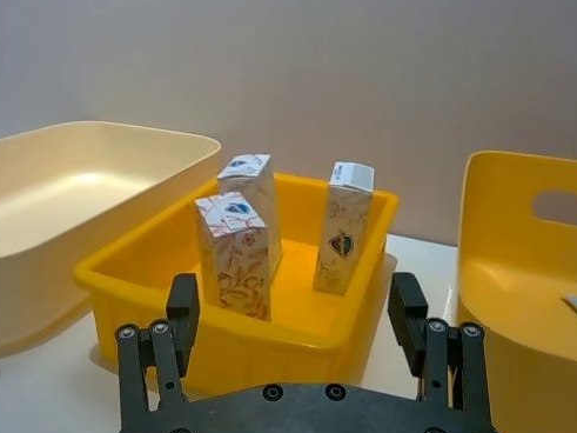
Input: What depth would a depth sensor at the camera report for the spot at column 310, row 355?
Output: 24.2cm
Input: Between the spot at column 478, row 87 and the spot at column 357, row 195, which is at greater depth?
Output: the spot at column 478, row 87
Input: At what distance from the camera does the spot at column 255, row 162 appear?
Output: 39.6cm
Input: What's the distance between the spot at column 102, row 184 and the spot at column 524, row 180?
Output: 50.1cm
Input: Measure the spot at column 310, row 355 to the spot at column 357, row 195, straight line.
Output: 15.5cm
